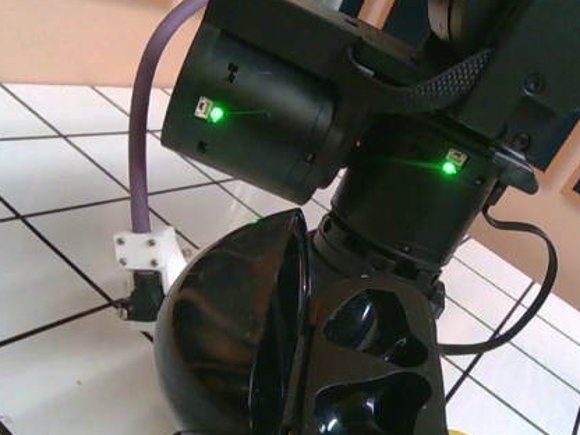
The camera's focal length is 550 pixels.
Measured point to point, point (141, 339) and the charging case at pixel (364, 417) are 292mm apart.
The charging case at pixel (364, 417) has a depth from the camera of 75mm.
Measured from the camera, the closer of point (116, 49) and point (141, 339) is point (141, 339).
Depth-wise, of point (10, 4) and point (172, 359), the nearer is point (172, 359).
The camera's distance to point (286, 34) comes out to 183mm.
From the look of it, point (239, 144) is 196mm from the camera.
In the real scene, point (286, 34) and point (10, 4) are separated by 450mm, point to point.
